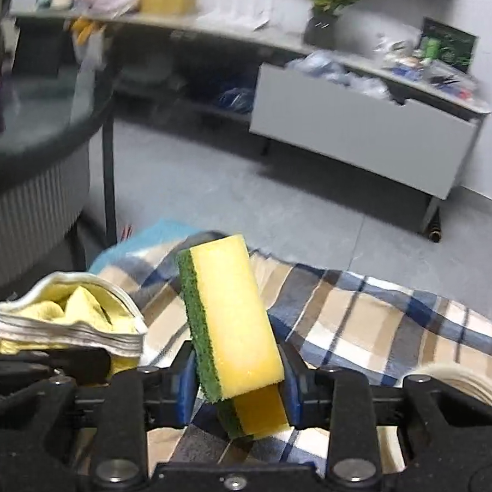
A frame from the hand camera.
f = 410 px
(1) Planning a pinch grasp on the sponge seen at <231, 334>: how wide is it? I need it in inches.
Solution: 1.0 inches
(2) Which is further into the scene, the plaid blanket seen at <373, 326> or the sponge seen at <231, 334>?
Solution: The plaid blanket
